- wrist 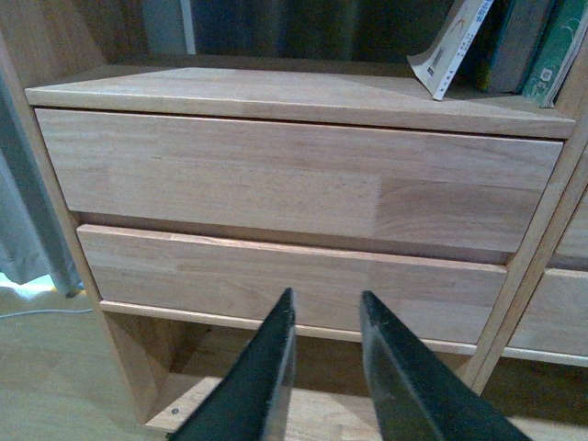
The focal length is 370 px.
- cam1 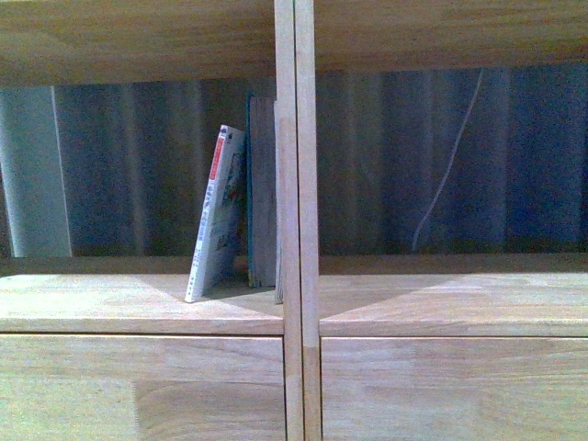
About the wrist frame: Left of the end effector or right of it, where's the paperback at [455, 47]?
Right.

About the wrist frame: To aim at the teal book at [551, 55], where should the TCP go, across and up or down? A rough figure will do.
253 mm right; 34 mm up.

